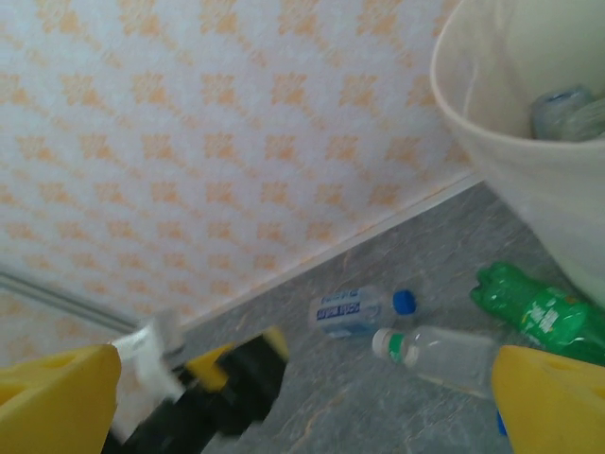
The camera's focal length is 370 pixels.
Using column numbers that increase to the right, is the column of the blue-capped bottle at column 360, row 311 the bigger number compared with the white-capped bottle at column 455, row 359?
No.
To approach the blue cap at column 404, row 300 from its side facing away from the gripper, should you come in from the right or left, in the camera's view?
Right.
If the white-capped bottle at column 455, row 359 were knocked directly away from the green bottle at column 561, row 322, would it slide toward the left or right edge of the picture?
Left.
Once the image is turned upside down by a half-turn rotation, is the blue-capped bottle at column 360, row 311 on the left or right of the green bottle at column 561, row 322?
Right.
